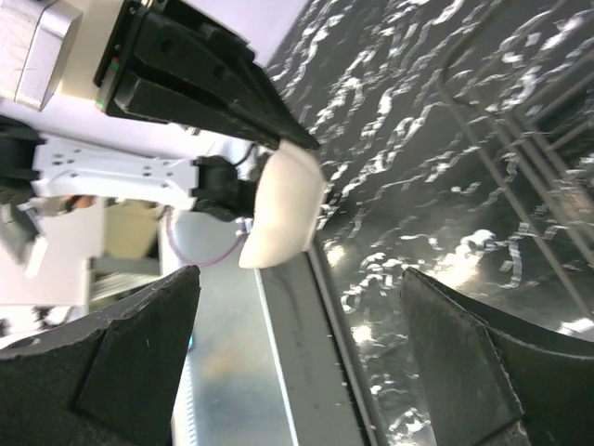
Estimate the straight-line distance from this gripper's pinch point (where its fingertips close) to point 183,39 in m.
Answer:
0.136

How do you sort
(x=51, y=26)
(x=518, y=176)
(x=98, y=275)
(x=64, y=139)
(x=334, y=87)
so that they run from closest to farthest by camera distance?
1. (x=51, y=26)
2. (x=518, y=176)
3. (x=334, y=87)
4. (x=64, y=139)
5. (x=98, y=275)

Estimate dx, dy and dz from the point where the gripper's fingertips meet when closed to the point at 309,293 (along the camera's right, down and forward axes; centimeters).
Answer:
(1.4, 7.5, 37.3)

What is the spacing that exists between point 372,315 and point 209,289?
1.492 feet

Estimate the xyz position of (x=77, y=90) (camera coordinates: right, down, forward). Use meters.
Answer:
(-0.121, -0.074, 0.195)

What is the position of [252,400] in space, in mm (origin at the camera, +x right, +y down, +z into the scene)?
(-79, 288, 598)

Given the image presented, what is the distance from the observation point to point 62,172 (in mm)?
448

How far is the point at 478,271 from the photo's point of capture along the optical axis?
0.340 meters

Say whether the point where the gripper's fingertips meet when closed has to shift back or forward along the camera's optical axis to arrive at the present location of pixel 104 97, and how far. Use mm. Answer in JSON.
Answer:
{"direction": "forward", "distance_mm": 49}

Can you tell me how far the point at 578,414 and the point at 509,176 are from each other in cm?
31.9

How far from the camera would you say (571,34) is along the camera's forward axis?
1.006 ft

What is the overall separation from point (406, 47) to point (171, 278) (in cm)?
43.8

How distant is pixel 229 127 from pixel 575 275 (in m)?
0.282

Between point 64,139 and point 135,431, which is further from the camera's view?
point 64,139

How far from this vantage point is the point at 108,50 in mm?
188

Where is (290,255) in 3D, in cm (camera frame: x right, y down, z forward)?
(-0.6, 1.9, 24.0)

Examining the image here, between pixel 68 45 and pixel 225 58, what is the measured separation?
89 millimetres

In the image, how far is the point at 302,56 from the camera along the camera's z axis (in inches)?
24.83

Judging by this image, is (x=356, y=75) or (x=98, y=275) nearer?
(x=356, y=75)

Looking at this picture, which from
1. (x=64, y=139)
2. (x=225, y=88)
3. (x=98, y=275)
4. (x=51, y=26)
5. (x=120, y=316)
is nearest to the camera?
(x=120, y=316)

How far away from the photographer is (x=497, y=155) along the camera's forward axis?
34.0 centimetres

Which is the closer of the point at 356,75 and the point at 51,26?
the point at 51,26

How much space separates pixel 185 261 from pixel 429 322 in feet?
2.851

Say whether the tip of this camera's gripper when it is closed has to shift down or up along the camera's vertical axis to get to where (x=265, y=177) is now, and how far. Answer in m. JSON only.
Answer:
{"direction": "up", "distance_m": 0.050}

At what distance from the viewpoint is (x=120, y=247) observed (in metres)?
2.438

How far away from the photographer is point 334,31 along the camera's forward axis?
56.8cm

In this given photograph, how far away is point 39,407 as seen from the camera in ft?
0.195
